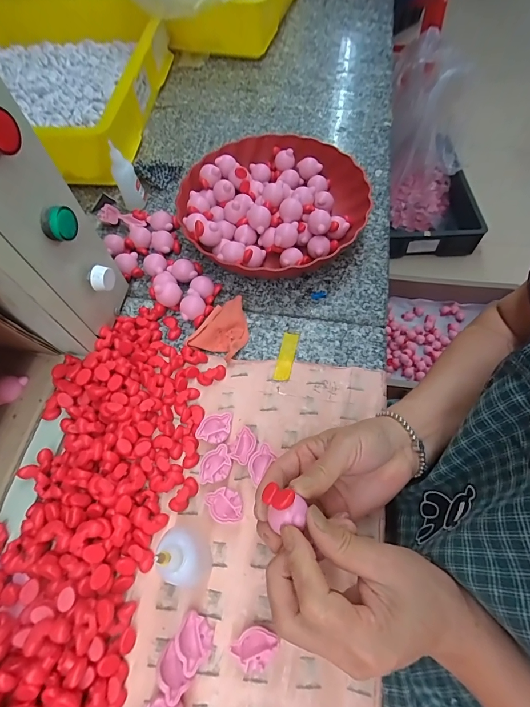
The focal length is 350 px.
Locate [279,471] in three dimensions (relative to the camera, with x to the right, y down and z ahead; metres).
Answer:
(0.012, 0.096, 0.289)

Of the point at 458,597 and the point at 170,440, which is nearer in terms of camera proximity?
the point at 458,597

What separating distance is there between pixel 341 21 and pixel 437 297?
85.0 cm

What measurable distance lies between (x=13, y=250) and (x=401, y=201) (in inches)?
61.35

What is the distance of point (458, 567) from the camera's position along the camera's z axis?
0.771 feet

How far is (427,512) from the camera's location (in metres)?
0.311

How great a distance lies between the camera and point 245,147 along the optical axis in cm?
53.3

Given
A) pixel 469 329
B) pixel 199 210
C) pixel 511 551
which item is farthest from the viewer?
pixel 199 210

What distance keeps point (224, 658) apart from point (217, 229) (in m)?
0.415

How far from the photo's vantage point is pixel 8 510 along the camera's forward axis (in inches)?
12.73

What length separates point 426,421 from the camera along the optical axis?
32.2 centimetres

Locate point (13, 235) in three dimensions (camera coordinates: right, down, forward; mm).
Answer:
(-190, -89, 268)

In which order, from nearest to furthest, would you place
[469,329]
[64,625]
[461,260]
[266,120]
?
[64,625] → [469,329] → [266,120] → [461,260]

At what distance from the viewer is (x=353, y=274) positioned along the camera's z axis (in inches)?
17.96

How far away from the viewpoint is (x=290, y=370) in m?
0.386

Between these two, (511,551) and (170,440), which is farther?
(170,440)

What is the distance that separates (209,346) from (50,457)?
18.8 cm

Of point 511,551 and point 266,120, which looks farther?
point 266,120

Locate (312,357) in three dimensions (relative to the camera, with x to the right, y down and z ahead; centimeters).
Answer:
(5.3, 0.4, 39.6)

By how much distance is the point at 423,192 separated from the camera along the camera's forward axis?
1.509 m

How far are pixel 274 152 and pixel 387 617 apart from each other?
0.561 meters

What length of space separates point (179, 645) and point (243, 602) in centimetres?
5.5

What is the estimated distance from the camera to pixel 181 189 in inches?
18.42
